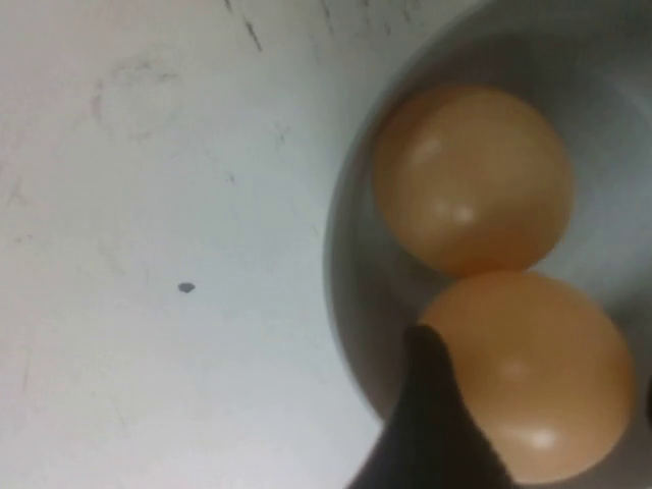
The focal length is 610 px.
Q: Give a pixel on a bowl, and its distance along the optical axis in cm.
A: (351, 256), 17.6 cm
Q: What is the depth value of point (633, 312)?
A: ~18.9 cm.
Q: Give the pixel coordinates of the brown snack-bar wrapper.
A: No brown snack-bar wrapper in this image.
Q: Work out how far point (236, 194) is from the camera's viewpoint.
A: ~18.1 cm.
